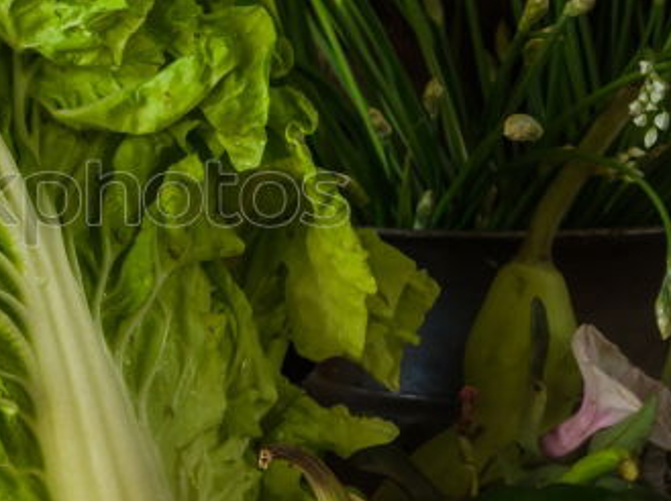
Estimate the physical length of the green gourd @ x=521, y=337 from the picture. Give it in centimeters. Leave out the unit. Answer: 14.2
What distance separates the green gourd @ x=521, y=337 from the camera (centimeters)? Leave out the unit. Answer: 94.3
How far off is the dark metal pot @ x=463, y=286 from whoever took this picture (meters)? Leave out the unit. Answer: 0.978
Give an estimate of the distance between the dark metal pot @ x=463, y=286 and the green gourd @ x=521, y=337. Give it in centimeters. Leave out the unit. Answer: 4.0
